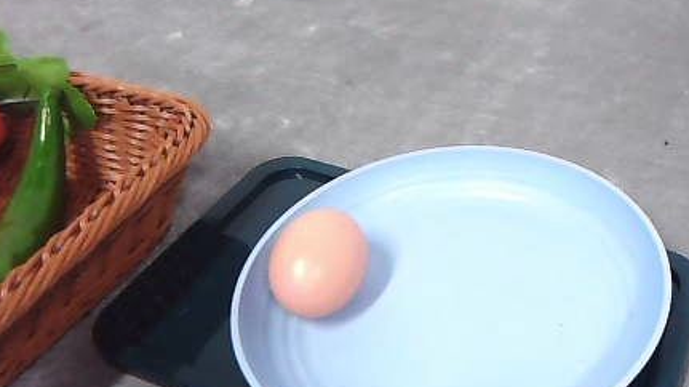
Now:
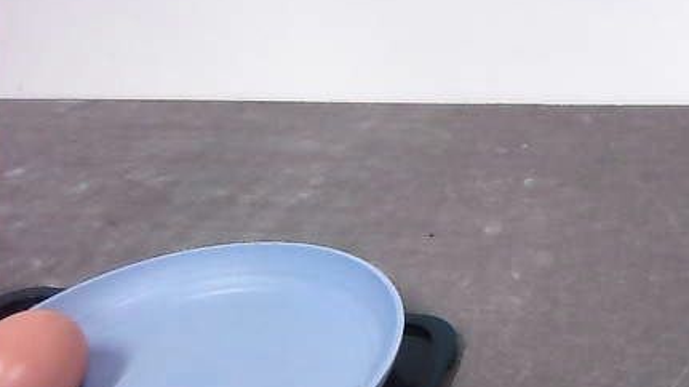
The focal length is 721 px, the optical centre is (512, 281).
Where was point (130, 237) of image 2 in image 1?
[367, 102]
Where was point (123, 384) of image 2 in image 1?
[394, 284]
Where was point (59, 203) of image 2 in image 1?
[294, 49]
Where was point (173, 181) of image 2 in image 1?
[398, 34]
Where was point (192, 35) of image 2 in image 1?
out of view
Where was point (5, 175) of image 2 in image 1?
[235, 3]
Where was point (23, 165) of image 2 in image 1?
out of view
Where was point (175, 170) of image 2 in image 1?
[397, 19]
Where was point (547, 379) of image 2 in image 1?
out of view
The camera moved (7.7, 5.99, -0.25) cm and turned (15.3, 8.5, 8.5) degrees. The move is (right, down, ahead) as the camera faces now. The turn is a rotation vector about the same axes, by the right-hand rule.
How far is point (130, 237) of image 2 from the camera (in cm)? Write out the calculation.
Match in image 1: (367, 102)
Lens distortion: small
With the camera's turn undone = (367, 102) rotated by (-15.3, -8.5, -8.5) degrees = (245, 326)
Disparity in x = 245 − 130 = 115 px
Pixels from centre = 245 − 512 = -267 px
Depth = (focal length × move right − pixels from centre × move ahead) ÷ disparity = (721 × 7.7 − (-267) × (-0.25)) ÷ 115 = (5551.7 − 66.75) ÷ 115 = 5484.95 ÷ 115 = 47.7 cm
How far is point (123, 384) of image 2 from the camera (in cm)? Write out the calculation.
Match in image 1: (394, 284)
Lens distortion: small
With the camera's turn undone = (394, 284) rotated by (-15.3, -8.5, -8.5) degrees = (290, 513)
Disparity in x = 290 − 123 = 167 px
Pixels from centre = 290 − 512 = -222 px
Depth = (focal length × move right − pixels from centre × move ahead) ÷ disparity = (721 × 7.7 − (-222) × (-0.25)) ÷ 167 = (5551.7 − 55.5) ÷ 167 = 5496.2 ÷ 167 = 32.9 cm
